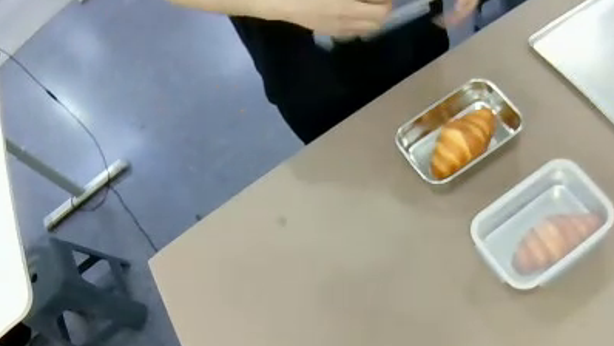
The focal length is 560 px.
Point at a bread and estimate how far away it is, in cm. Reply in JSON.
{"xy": [466, 136], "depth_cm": 83.7}
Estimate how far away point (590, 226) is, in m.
0.743
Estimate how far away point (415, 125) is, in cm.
88.1
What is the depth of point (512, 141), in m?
0.859
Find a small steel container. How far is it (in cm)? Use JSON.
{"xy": [559, 187], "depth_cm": 79.7}
